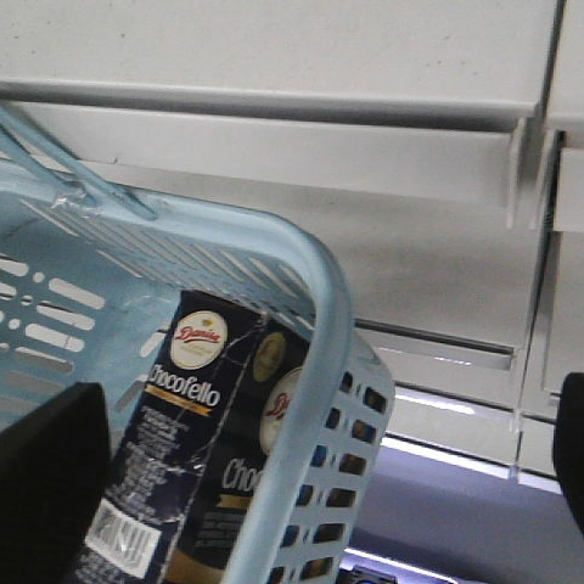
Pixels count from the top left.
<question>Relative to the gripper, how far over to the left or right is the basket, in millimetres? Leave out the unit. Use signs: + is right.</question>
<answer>-172</answer>
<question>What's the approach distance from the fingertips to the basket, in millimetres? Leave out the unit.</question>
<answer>274</answer>
